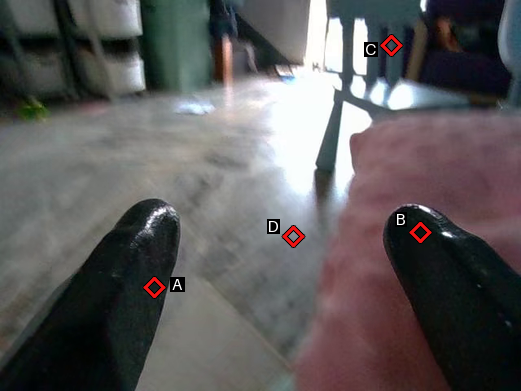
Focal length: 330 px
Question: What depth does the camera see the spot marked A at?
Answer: 3.2 in

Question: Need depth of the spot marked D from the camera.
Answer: 32.7 in

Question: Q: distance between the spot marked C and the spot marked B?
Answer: 44.0 in

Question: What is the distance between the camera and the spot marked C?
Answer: 40.6 in

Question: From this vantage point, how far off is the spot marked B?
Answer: 3.5 in

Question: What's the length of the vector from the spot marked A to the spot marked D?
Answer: 30.0 in

